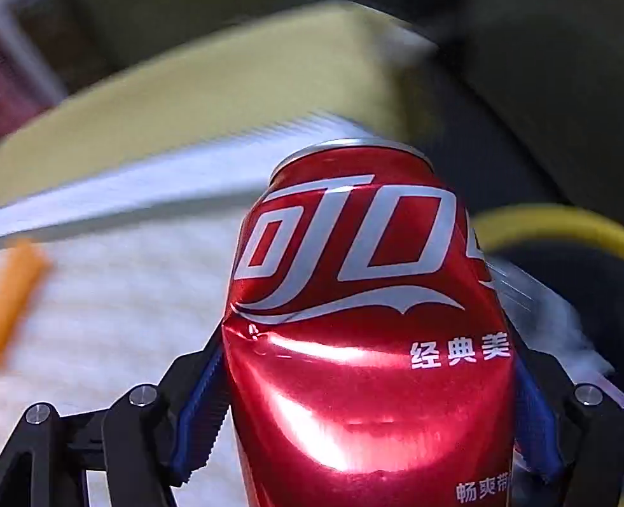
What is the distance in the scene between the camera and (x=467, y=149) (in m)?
1.052

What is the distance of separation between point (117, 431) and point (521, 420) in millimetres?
83

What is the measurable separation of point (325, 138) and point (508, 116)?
934 mm

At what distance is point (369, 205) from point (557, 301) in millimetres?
232

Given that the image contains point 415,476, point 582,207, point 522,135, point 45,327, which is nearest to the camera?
point 415,476

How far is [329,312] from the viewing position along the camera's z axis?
3.18 inches

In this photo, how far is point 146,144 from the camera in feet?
1.115

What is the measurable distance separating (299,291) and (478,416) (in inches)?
1.82

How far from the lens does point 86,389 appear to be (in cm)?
23.5

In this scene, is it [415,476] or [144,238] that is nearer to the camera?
[415,476]

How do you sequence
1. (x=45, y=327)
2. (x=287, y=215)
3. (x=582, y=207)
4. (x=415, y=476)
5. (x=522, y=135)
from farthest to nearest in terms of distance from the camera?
1. (x=522, y=135)
2. (x=582, y=207)
3. (x=45, y=327)
4. (x=287, y=215)
5. (x=415, y=476)

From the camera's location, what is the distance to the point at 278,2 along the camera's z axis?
150.7 cm

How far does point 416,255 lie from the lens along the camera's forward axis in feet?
0.271

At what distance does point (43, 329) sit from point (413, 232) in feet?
1.088

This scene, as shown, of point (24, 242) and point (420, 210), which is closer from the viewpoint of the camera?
point (420, 210)

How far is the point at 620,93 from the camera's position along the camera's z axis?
1.552 feet

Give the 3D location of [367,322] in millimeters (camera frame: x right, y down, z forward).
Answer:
(11, 14, 79)

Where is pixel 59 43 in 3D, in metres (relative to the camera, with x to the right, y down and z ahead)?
(-0.997, -0.753, 1.103)

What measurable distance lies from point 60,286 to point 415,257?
327 millimetres

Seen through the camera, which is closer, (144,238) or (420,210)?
(420,210)

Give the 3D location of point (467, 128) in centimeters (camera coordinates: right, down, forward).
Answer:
(47.3, -38.1, 108.6)

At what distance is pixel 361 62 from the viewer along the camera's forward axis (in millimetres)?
296

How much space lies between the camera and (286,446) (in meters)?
0.073
